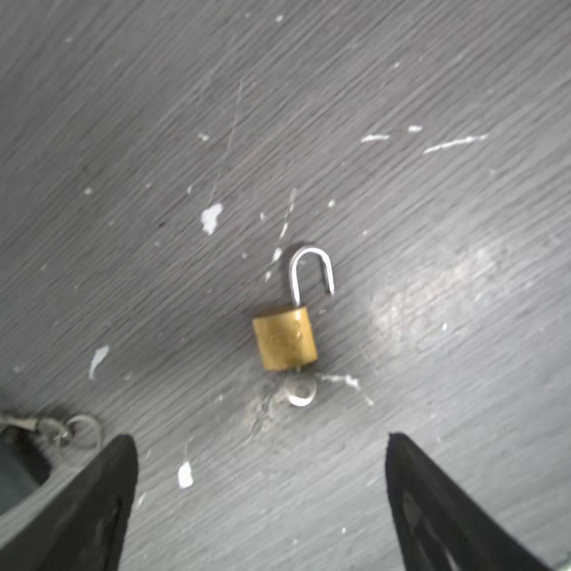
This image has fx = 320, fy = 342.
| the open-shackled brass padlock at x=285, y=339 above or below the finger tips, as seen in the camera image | above |
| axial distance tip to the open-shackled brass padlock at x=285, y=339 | 3.4 cm |
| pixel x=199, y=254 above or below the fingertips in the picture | above |
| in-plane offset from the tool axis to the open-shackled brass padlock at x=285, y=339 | 1.1 cm to the right, 1.4 cm up |
